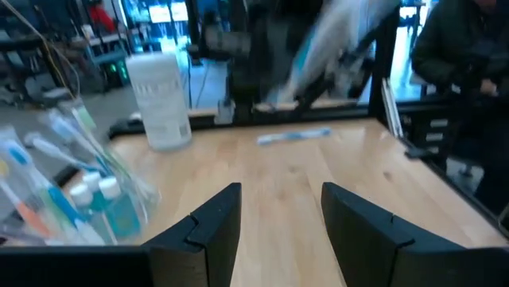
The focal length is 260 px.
(1) If an object sitting exactly at the photo's centre swapped places with the white cap near <108, 184>, which way would that object move, right or left?
Solution: left
(2) Should a hand pushing the small blue bottle near <121, 211> toward the gripper rest on its left side, camera's view?
Solution: yes
(3) In the camera's view, which direction should the gripper travel to reach the toothbrush near <33, 219>, left or right?
Solution: left
(4) Wedging a spacer between the small blue bottle near <121, 211> and the toothbrush near <33, 219>, should it be placed just left or right of the small blue bottle near <121, 211> in the image?
Solution: left
(5) When the gripper slides sideways to push the white cap near <108, 184>, which side of the gripper trails, right or left, from the camera's view?
Solution: right
